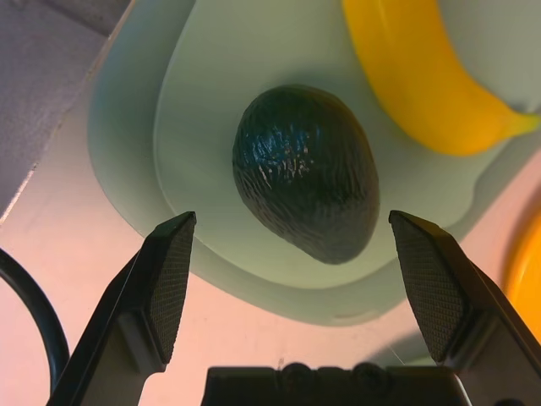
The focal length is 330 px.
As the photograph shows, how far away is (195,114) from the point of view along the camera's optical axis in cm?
15.5

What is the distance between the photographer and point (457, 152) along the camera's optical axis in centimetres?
16.4

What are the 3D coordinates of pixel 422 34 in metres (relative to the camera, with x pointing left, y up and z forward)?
(-0.066, 0.071, 0.139)

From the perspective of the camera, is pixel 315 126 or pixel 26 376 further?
pixel 26 376

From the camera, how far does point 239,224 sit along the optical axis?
0.574 feet

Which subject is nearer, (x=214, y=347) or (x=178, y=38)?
(x=178, y=38)

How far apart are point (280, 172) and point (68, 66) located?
0.62 metres

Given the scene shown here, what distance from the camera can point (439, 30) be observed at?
141 millimetres

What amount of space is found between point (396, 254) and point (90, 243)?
0.17 metres

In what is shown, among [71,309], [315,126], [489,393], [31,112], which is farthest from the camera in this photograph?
[31,112]

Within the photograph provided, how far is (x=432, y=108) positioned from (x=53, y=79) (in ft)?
2.16

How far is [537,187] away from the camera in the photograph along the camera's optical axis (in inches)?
7.89

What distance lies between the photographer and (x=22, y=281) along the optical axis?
12.7cm

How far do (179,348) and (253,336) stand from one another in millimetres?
43

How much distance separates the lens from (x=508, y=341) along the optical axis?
0.226 ft

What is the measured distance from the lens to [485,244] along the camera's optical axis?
206mm

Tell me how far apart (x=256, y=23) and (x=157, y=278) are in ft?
0.39

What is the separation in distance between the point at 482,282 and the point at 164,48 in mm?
146

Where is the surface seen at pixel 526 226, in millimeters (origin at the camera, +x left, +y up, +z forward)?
(-164, -15, 207)

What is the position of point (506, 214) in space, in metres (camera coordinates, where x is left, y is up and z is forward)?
(-0.148, -0.007, 0.202)

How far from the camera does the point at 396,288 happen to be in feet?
0.66

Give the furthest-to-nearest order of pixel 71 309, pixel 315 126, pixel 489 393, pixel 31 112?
pixel 31 112
pixel 71 309
pixel 315 126
pixel 489 393

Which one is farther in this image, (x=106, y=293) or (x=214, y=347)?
(x=214, y=347)
